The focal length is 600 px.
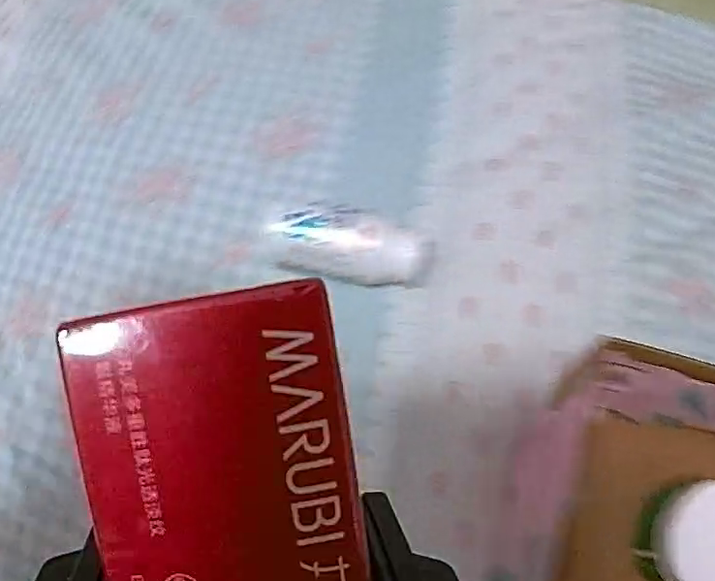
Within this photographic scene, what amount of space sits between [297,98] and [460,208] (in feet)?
0.54

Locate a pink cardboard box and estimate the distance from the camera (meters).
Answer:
(634, 503), 0.343 meters

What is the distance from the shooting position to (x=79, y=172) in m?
0.46

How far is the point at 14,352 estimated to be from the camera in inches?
15.82

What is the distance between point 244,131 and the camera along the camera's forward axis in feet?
1.53

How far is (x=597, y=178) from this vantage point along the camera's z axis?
43.9 centimetres

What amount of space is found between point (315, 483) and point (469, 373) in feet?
1.04

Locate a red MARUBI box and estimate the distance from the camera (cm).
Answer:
(233, 549), 8.2 cm

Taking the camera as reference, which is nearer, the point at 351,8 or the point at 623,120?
the point at 623,120

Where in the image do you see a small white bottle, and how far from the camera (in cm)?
[355,248], 40.8 cm

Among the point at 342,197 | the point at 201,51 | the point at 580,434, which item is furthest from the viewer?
the point at 201,51

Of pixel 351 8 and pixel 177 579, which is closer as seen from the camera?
pixel 177 579

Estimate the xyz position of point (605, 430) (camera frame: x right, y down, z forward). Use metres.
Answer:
(0.166, 0.086, 0.361)

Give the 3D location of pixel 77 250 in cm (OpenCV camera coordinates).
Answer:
(-21.8, -3.5, 43.3)

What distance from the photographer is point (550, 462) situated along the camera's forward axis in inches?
14.32

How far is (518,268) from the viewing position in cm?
41.5

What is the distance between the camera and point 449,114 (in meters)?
0.47

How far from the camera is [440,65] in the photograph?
1.590ft

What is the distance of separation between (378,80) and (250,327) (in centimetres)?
43.6

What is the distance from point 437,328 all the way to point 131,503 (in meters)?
0.33
